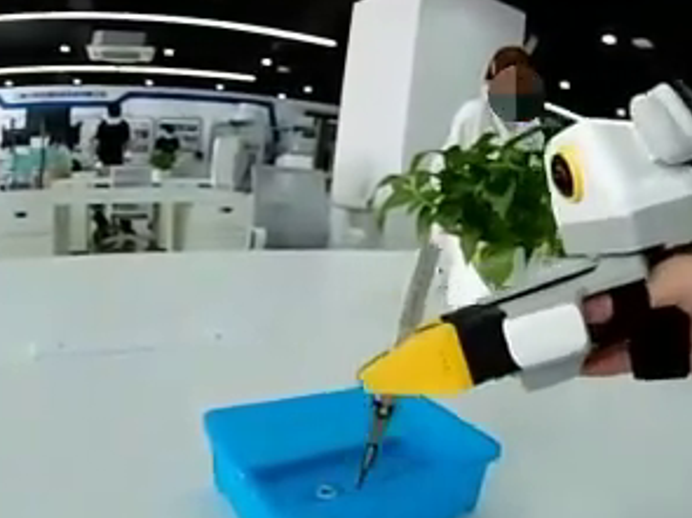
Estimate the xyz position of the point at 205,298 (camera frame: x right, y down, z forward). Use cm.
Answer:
(-22.4, 6.0, 76.0)

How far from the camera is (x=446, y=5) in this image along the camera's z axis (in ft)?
10.49

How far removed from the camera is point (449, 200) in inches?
30.89

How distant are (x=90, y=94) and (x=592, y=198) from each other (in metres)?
5.68

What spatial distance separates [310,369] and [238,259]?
609 mm

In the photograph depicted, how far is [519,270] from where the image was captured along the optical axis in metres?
0.74

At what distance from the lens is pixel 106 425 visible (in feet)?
1.21

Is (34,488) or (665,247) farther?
(34,488)

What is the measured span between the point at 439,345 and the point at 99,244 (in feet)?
14.73

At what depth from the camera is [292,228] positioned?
2896mm

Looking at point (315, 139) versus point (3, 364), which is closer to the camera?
point (3, 364)

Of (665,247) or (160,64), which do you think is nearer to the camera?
(665,247)

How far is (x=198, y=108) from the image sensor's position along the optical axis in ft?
16.10

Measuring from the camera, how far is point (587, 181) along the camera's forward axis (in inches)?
8.07

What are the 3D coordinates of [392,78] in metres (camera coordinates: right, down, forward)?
(0.323, -1.308, 3.382)

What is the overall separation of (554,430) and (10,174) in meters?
5.71

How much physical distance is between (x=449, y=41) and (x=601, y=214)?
137.42 inches

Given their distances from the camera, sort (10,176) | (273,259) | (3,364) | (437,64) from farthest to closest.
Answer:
(10,176) → (437,64) → (273,259) → (3,364)

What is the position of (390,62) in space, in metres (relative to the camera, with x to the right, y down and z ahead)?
(0.310, -1.452, 3.409)

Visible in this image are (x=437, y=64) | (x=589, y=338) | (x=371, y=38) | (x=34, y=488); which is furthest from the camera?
(x=371, y=38)

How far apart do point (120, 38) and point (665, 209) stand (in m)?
5.68

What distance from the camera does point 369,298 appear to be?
0.86 metres

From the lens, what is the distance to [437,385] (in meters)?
0.20
